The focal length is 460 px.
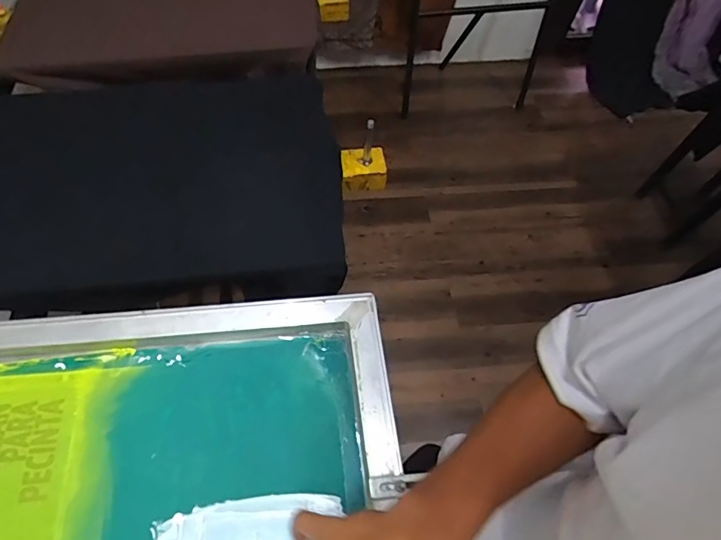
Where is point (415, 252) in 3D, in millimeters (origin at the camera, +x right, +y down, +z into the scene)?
(193, -64, 1662)

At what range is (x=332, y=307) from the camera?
0.547 metres

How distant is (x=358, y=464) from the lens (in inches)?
19.03

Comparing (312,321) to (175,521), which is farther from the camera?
(312,321)

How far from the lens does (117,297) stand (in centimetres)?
62.7

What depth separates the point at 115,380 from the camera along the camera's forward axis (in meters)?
0.501

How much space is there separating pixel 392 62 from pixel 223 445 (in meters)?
1.950

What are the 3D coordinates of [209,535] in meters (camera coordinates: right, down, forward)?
(-0.150, 0.263, 0.438)

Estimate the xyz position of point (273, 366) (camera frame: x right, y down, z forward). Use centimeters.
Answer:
(-10.2, 11.3, 52.5)

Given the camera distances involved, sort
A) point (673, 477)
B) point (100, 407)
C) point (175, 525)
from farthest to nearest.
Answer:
point (100, 407) → point (175, 525) → point (673, 477)

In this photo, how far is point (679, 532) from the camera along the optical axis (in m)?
0.211

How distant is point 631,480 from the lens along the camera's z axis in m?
0.238

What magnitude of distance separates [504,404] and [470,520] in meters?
0.096

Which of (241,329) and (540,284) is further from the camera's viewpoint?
(540,284)

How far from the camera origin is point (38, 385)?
49.1cm

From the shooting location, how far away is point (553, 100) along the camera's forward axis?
87.15 inches

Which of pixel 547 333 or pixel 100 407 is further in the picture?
pixel 100 407

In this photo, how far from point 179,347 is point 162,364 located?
27mm

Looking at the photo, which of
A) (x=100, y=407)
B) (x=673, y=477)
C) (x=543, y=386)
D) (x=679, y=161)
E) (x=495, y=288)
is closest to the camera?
(x=673, y=477)

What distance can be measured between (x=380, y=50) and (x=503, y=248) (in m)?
0.990

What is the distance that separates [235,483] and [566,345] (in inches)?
13.58

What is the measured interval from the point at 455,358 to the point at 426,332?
0.122 meters

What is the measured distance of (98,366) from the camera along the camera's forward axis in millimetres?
508
